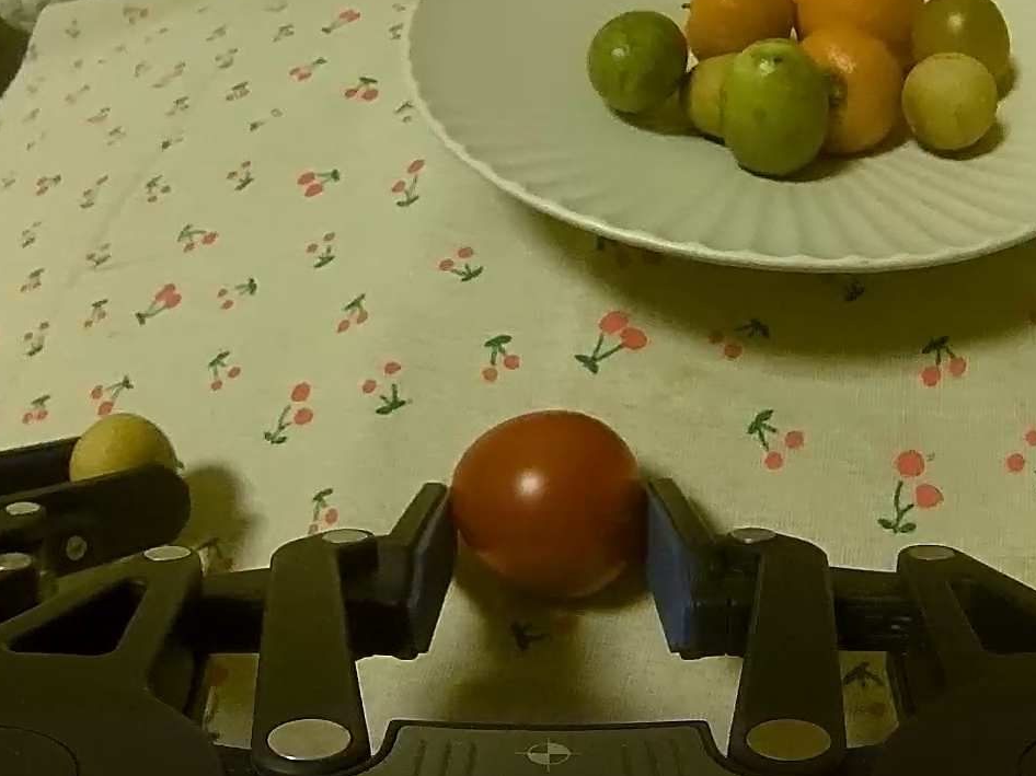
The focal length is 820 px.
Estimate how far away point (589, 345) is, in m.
0.199
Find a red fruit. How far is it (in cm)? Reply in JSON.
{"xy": [547, 500], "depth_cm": 12.7}
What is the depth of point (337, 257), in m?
0.242
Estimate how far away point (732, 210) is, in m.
0.184
